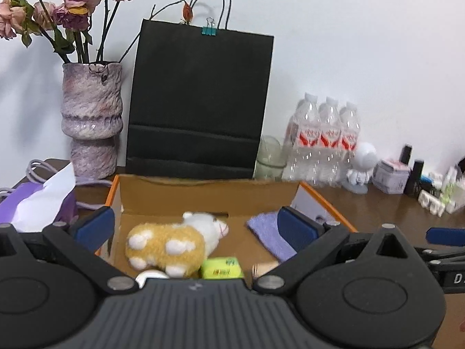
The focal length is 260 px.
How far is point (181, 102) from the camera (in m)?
0.47
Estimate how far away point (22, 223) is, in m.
0.23
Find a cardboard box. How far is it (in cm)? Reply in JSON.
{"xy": [138, 200], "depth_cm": 40.6}
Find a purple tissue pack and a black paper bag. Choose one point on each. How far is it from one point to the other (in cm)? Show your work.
Purple tissue pack: pixel (2, 214), depth ≈ 23.8 cm
Black paper bag: pixel (199, 90), depth ≈ 46.4 cm
Offset in the image plane ≈ 30.4 cm
Depth offset = 46.4 - 23.8 = 22.6 cm
Total distance = √(offset in the image plane² + depth offset²) = √(30.4² + 22.6²) = 37.9 cm
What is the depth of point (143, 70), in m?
0.44
